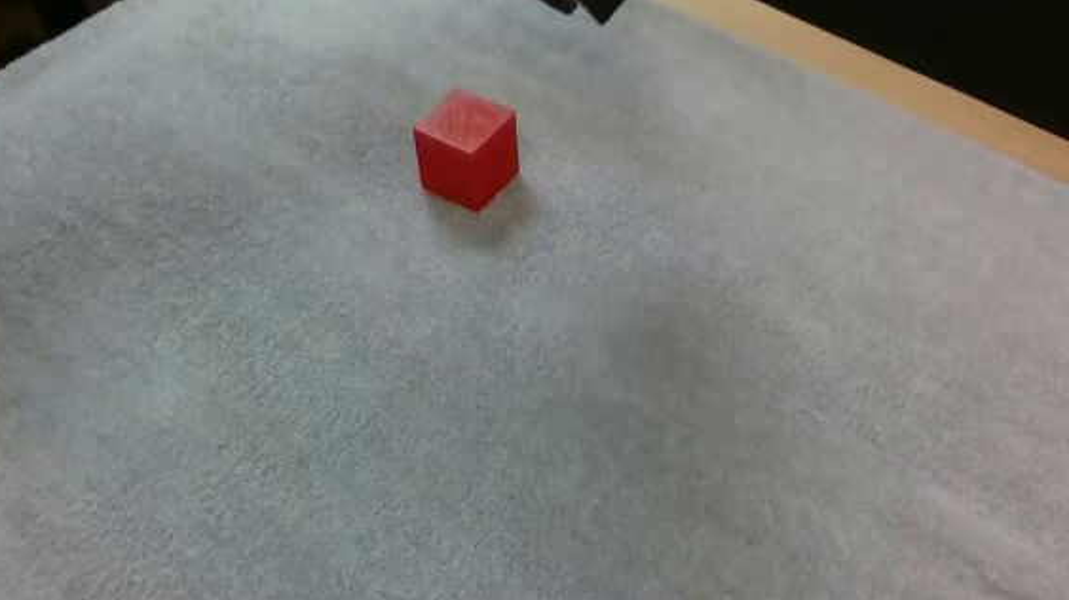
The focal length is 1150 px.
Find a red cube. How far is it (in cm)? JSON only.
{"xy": [468, 154], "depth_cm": 58.5}
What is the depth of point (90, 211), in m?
0.635
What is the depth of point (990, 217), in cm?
58.3
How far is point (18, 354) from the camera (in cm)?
57.5
